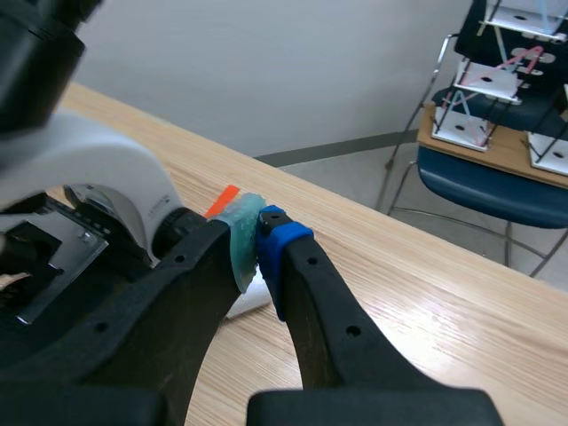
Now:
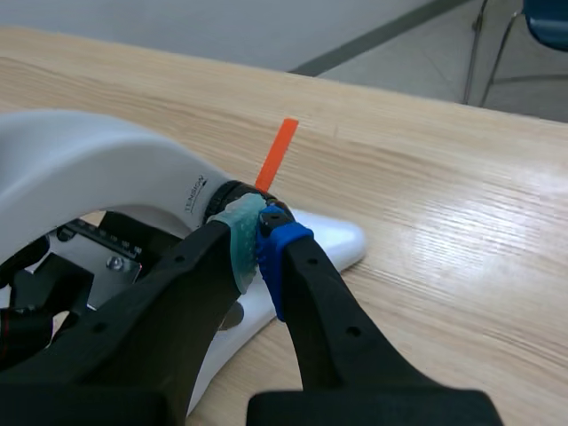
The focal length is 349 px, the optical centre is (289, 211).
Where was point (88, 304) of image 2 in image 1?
[49, 263]
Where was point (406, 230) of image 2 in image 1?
hidden
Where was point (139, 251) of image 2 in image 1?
[108, 232]
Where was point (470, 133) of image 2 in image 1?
[365, 226]
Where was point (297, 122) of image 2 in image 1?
[239, 189]
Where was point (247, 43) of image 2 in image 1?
[203, 126]
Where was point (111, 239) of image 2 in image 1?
[84, 219]
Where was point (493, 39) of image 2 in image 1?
[400, 179]
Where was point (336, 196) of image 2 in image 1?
hidden
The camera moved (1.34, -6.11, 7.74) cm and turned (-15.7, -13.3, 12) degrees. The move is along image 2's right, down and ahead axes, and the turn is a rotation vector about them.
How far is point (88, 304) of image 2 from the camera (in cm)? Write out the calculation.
Match in image 1: (49, 263)
Lens distortion: small
Corrected for the turn = (49, 263) rotated by (15.7, 13.3, -12) degrees = (160, 201)
Disparity in y = 201 - 304 = -103 px
Pixels from centre = 201 - 211 = -10 px
Depth = (focal length · move down - pixels from centre · move ahead) / disparity = (349 · (-6.11) - (-10) · 7.74) / (-103) = (-2132.39 - (-77.4)) / (-103) = -2054.99 / (-103) = 20.0 cm
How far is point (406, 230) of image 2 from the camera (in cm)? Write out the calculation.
Match in image 1: hidden, so can't triangulate
Depth ≈ 35.7 cm
